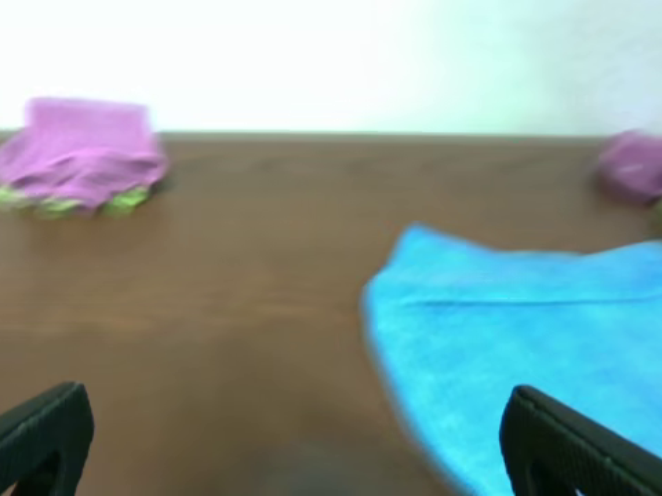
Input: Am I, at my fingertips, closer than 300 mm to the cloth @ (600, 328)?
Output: no
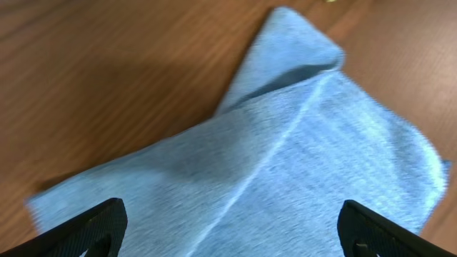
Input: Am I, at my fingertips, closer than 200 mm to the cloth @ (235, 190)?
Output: yes
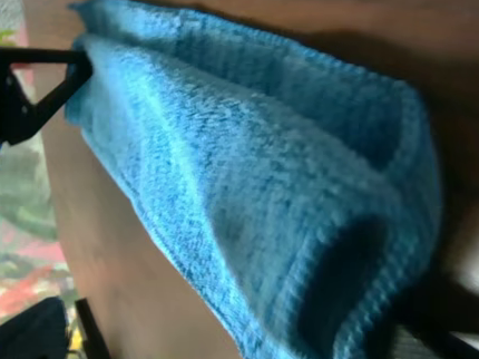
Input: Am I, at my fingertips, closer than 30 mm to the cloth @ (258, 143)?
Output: no
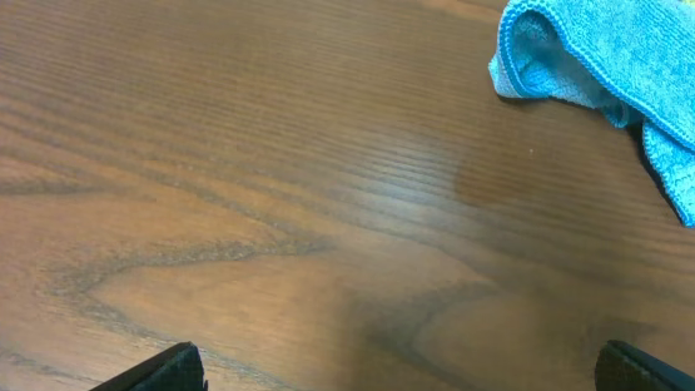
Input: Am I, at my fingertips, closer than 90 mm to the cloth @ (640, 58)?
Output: no
